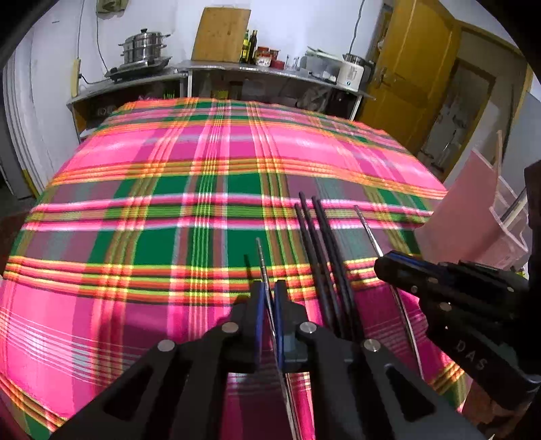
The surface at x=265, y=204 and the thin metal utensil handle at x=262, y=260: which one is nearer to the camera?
Between the surface at x=265, y=204 and the thin metal utensil handle at x=262, y=260, the one more in the foreground is the thin metal utensil handle at x=262, y=260.
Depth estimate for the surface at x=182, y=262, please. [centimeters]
The surface at x=182, y=262 is at a depth of 14.7 centimeters.
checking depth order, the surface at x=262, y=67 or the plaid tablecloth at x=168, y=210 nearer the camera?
The nearer to the camera, of the surface at x=262, y=67 and the plaid tablecloth at x=168, y=210, is the plaid tablecloth at x=168, y=210.
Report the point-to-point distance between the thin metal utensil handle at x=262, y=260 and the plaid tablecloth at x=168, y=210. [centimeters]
The thin metal utensil handle at x=262, y=260 and the plaid tablecloth at x=168, y=210 sit about 9.7 centimeters from each other.
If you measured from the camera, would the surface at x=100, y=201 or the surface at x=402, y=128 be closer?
From the camera's viewpoint, the closer of the surface at x=100, y=201 and the surface at x=402, y=128 is the surface at x=100, y=201.
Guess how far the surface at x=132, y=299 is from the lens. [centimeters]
Looking through the camera, the surface at x=132, y=299 is about 11.9 centimeters away.
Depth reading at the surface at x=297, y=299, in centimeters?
Along the camera's viewing axis, the surface at x=297, y=299 is 14.6 centimeters out.
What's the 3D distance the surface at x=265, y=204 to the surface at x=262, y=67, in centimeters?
From the surface at x=265, y=204 to the surface at x=262, y=67 it is 117.6 centimeters.
